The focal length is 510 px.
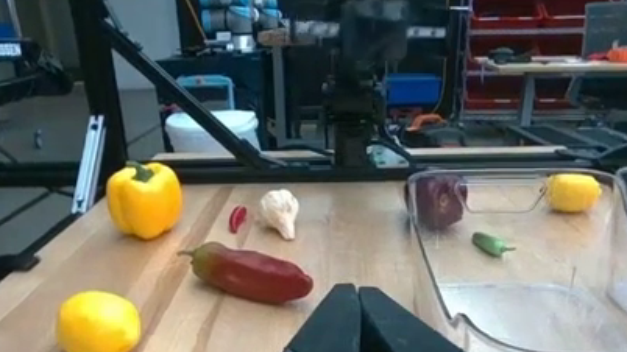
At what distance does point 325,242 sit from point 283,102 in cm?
223.4

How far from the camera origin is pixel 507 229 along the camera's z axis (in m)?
0.575

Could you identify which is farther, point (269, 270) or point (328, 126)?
point (328, 126)

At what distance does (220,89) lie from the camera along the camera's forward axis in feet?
8.545

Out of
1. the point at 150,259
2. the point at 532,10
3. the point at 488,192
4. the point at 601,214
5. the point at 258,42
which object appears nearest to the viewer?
the point at 150,259

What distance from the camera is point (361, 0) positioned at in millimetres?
553

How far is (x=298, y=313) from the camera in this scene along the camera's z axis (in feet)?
1.377

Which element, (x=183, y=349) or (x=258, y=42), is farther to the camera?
(x=258, y=42)

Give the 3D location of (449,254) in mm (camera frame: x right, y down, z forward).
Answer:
(141, 82, 518)

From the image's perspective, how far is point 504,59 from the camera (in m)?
3.397

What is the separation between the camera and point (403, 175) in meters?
0.755

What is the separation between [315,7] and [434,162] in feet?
1.168

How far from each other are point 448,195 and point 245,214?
247 mm

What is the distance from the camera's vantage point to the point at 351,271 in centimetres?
49.0

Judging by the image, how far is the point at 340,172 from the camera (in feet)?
2.480

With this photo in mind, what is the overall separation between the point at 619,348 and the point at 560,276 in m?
0.110

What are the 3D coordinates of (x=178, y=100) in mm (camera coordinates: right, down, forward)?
(-194, -108, 739)

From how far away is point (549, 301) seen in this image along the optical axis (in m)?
0.428

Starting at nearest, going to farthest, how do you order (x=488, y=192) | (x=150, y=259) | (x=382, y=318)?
(x=382, y=318) → (x=150, y=259) → (x=488, y=192)

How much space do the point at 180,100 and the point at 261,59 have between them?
80.62 inches

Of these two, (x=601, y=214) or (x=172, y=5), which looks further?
(x=172, y=5)

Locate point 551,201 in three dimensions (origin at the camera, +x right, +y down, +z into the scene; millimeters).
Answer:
(293, 32, 620)

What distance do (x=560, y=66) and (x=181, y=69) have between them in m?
2.215
